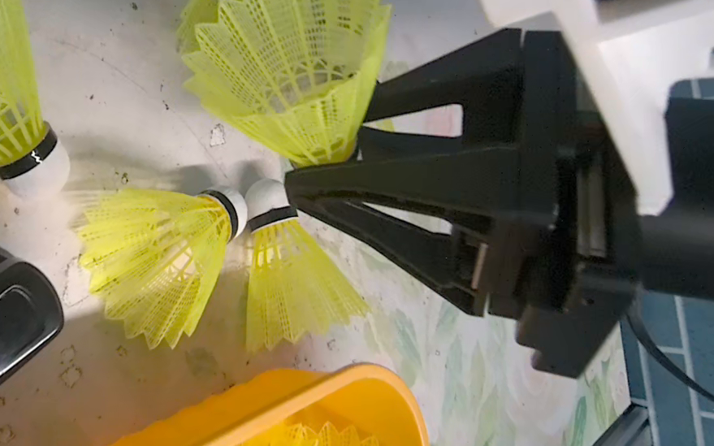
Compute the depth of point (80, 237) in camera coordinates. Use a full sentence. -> By my estimate, point (80, 237) is 21.6 centimetres from the camera.
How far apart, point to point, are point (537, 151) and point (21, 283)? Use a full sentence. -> From point (537, 151) to point (21, 283) it is 15.9 centimetres.
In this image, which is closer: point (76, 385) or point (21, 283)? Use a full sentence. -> Of point (21, 283) and point (76, 385), the one nearer the lens is point (21, 283).
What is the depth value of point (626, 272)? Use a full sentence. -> The camera depth at point (626, 272) is 15.4 centimetres.
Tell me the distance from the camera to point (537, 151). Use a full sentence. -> From the viewpoint of this photo, point (537, 151) is 16.4 centimetres away.
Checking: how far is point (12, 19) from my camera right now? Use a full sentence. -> The camera sees point (12, 19) at a depth of 16.2 centimetres.
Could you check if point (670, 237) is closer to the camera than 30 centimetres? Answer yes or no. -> Yes
